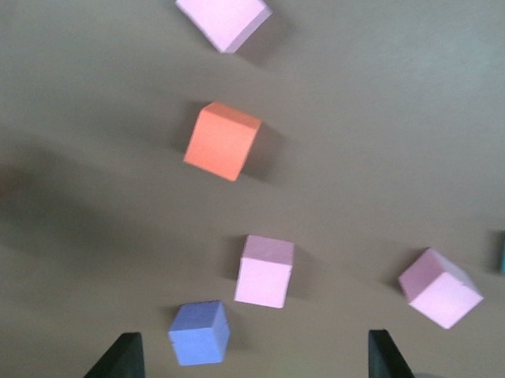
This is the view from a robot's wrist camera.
Question: how far ahead along the gripper direction is the purple block at column 202, row 334
(in cm) Return JSON.
Answer: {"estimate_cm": 31.0}

Question: Camera distance of the orange block at column 222, row 140? (in cm) Return JSON.
Answer: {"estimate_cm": 40.0}

Question: Left/right offset of the orange block at column 222, row 140 with respect to the end effector? (in cm) Return JSON. Positive means left.
Answer: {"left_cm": 4.9}

Question: Would you say the end effector should go up or down, in its camera view, to point directly at the orange block at column 222, row 140? Return JSON.
Answer: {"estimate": "up"}

